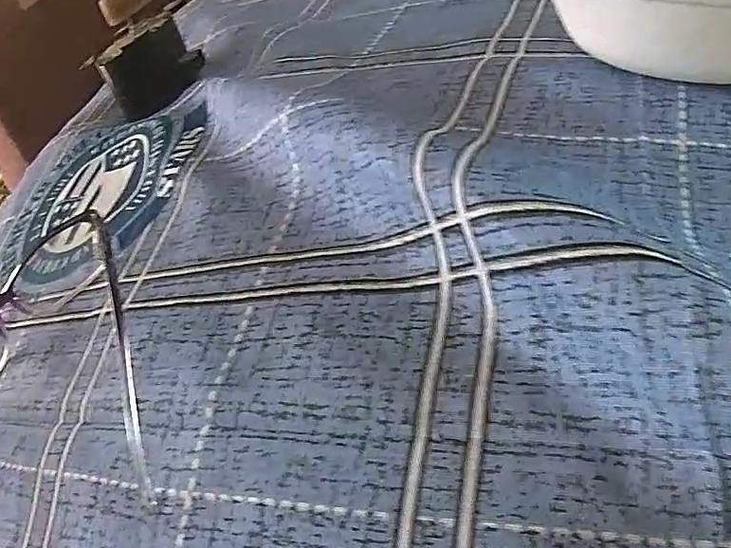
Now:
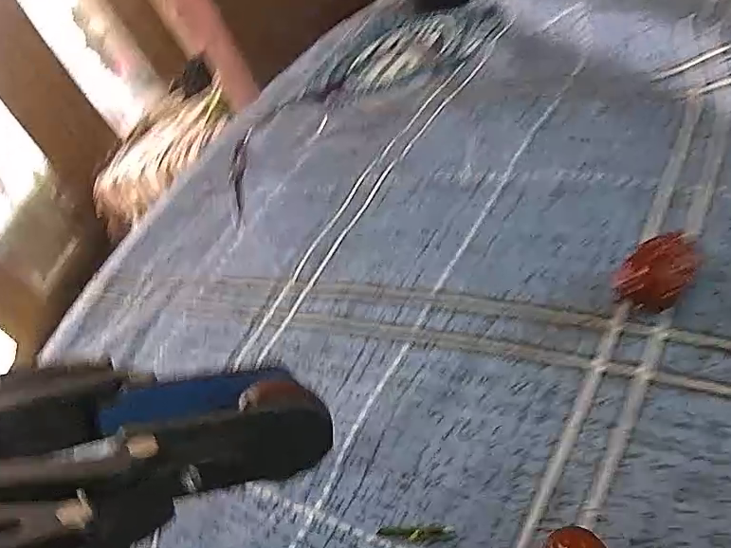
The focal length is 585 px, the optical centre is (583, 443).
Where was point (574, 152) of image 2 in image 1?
[272, 435]
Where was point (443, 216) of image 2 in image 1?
out of view
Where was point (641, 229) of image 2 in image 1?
out of view
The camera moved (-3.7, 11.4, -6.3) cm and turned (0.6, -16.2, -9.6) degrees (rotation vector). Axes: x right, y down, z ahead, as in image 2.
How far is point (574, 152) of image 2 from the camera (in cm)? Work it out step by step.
In image 1: (272, 435)
Lens distortion: too large to triangulate
Depth ≈ 22.9 cm
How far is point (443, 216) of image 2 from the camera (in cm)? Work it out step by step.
In image 1: out of view, so can't triangulate
Depth ≈ 22.7 cm
